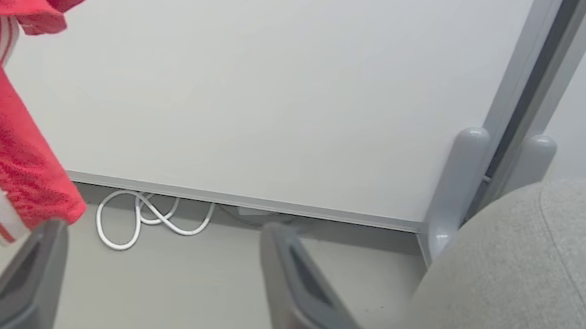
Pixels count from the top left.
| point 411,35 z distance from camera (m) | 0.65 |
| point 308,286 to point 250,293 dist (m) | 0.65 |
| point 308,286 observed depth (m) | 0.09 |
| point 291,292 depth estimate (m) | 0.08 |
